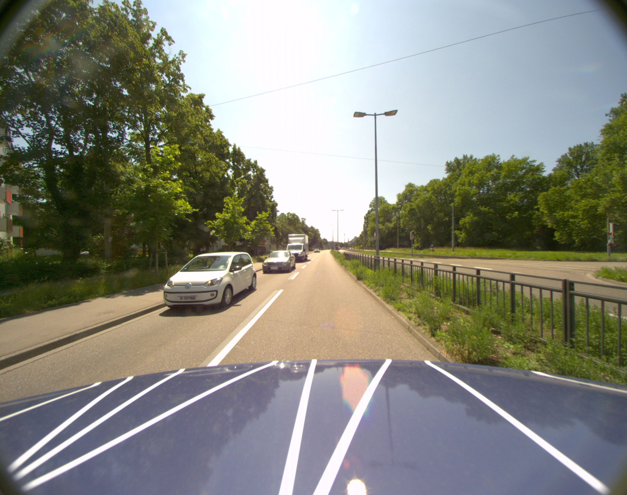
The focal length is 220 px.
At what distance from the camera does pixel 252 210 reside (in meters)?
37.3

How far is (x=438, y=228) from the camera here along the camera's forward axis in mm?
59284

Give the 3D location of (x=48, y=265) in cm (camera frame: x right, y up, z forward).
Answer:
(-1152, -65, 953)

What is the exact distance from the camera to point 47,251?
2452 inches

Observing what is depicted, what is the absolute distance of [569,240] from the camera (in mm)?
35061

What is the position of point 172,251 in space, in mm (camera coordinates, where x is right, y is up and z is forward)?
(-11266, -162, 17413)

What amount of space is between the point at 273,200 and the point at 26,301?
38.1 m

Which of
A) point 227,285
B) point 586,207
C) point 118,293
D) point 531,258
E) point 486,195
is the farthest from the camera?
point 486,195

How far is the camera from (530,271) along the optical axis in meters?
13.5

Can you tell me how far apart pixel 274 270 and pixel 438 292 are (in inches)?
399

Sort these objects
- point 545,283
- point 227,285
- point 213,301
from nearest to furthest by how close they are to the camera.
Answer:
point 213,301, point 227,285, point 545,283

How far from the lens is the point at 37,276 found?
8968mm

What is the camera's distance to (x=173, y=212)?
10.1 metres

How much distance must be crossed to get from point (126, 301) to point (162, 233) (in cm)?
426

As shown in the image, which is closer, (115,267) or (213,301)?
(213,301)

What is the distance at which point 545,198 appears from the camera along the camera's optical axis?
36.0 meters

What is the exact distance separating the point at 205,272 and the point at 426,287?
23.1ft

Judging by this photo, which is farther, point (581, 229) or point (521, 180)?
point (521, 180)

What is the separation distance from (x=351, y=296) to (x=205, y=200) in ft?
68.6

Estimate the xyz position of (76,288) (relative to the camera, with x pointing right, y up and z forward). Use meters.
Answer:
(-8.15, -1.31, 7.54)

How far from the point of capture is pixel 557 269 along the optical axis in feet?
45.7

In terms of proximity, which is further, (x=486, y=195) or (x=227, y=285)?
(x=486, y=195)

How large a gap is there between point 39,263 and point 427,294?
15.6 meters
